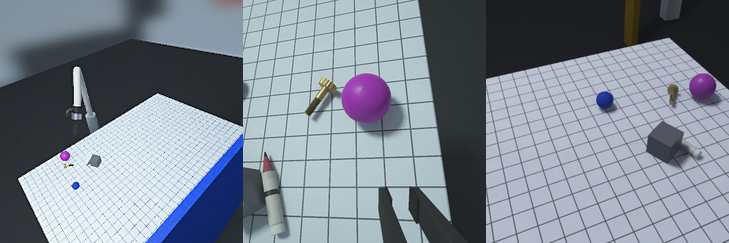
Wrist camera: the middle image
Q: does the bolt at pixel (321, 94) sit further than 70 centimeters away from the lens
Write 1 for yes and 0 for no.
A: 0
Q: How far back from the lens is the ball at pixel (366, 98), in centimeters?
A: Maybe 23.7 centimeters.
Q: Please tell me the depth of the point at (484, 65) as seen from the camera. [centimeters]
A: 124.3 centimeters.
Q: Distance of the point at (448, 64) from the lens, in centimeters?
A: Looks like 127.9 centimeters.
